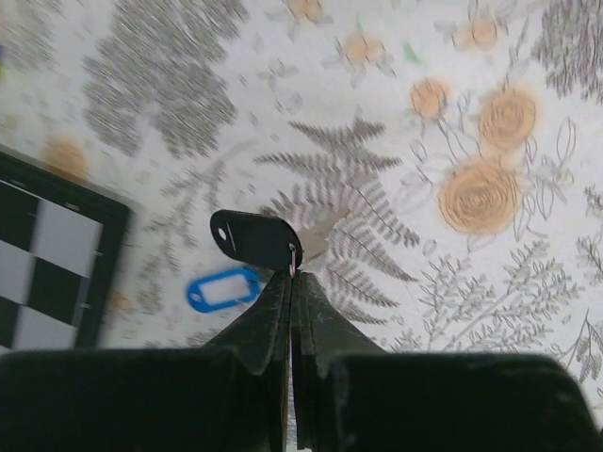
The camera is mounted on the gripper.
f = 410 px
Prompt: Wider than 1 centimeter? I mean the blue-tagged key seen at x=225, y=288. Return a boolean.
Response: True

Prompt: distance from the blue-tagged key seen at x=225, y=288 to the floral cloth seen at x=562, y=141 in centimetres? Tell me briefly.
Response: They're about 20 centimeters apart.

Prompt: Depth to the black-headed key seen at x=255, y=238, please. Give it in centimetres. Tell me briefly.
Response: 15 centimeters from the camera.

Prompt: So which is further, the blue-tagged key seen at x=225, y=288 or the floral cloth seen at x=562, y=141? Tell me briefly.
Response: The blue-tagged key is the more distant one.

